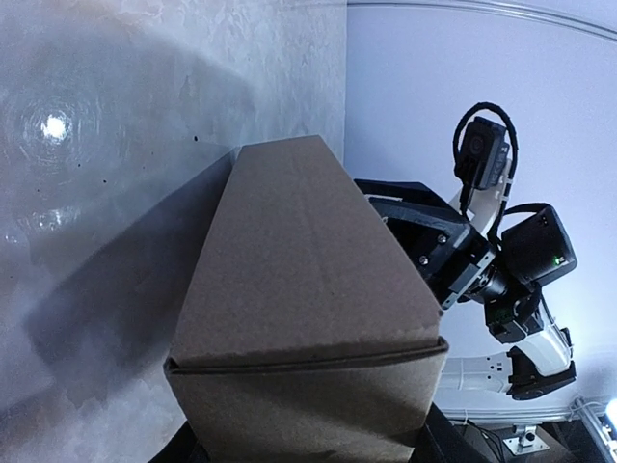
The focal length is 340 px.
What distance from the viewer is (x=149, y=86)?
126 millimetres

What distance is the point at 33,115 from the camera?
74 mm

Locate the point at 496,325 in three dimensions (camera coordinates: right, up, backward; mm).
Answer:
(194, -97, -309)

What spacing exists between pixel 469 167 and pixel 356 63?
22.19 inches

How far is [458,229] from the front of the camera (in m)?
0.225

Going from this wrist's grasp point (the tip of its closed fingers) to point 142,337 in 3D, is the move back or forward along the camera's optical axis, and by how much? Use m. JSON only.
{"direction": "forward", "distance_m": 0.040}

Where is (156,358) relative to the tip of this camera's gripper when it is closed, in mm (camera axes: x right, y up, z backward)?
(-74, -9, -50)

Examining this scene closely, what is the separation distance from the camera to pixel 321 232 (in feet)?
0.300

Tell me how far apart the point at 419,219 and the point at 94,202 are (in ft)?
0.636

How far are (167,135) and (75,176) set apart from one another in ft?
0.183

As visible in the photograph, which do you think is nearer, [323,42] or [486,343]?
[323,42]

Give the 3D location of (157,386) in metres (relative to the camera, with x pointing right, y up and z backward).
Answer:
(-0.074, -0.075, -0.144)

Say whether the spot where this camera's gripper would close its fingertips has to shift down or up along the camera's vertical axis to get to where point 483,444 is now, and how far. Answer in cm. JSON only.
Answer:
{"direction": "down", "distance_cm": 54.9}

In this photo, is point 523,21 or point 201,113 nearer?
point 201,113

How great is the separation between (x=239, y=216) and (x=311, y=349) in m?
0.060

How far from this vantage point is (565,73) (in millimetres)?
575

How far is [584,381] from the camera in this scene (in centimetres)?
66.1

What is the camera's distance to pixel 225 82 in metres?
0.189

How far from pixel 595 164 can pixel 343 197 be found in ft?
2.707

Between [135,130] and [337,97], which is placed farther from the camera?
[337,97]

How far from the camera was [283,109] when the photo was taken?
0.297 meters

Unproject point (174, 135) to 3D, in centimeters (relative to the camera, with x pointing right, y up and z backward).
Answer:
(-6.4, 4.6, -14.8)

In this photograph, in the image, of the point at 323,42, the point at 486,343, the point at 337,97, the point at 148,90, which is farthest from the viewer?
the point at 486,343

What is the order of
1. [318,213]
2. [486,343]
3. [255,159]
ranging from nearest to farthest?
[318,213]
[255,159]
[486,343]

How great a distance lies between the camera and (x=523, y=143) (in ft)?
2.075

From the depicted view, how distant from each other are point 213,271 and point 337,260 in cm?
2.9

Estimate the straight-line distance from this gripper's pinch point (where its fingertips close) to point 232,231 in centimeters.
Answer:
5.6
